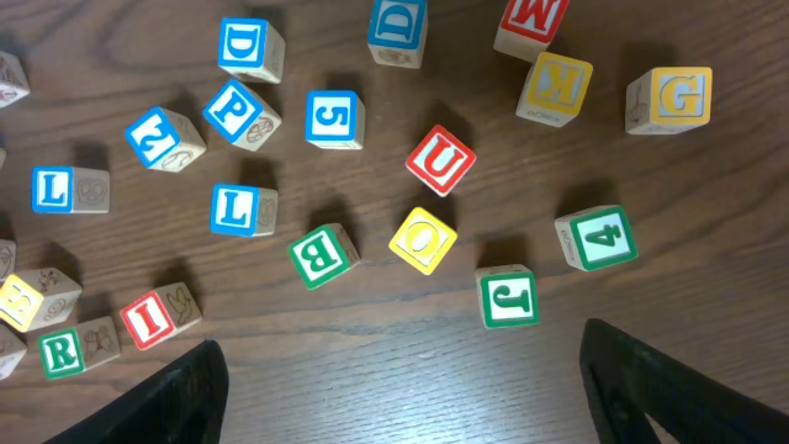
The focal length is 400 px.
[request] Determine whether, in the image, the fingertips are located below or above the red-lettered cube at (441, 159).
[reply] The fingertips appear below the red-lettered cube at (441, 159) in the image.
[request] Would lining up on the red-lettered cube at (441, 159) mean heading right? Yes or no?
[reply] yes
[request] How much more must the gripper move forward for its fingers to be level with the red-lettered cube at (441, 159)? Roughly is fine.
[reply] Still 6 inches.
